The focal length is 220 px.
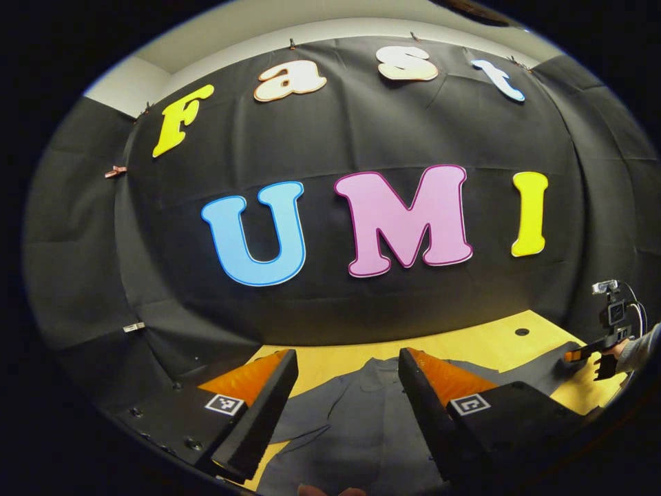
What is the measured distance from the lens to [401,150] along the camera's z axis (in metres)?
0.516

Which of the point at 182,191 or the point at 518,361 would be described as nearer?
the point at 518,361

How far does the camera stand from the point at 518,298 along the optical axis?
1.852 ft

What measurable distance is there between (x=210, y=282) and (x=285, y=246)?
0.325 m

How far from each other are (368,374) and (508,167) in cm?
81.9

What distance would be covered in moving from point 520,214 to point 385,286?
0.514m

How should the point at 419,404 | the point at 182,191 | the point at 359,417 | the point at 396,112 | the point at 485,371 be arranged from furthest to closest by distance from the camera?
the point at 182,191
the point at 396,112
the point at 485,371
the point at 359,417
the point at 419,404

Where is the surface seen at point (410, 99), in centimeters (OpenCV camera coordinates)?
(21.9, -49.8, 47.5)

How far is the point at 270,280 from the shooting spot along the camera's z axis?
638 mm

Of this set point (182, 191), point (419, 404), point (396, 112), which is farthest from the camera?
point (182, 191)

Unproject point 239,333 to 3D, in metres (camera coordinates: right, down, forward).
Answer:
(-0.369, 0.383, 0.769)

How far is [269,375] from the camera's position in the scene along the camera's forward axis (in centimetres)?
10.1

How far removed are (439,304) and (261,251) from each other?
57.4 centimetres

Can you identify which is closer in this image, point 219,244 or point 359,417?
point 359,417

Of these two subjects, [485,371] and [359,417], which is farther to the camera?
[485,371]

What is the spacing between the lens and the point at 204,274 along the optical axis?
26.11 inches

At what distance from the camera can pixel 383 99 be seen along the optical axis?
49.0cm

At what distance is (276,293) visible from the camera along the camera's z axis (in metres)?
0.660

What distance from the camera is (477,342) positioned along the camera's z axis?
54.2cm

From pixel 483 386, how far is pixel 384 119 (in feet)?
2.151

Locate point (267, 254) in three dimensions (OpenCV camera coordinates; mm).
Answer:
(-182, 21, 618)

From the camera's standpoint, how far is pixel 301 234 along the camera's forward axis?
596 millimetres

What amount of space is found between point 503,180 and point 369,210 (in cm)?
43.7
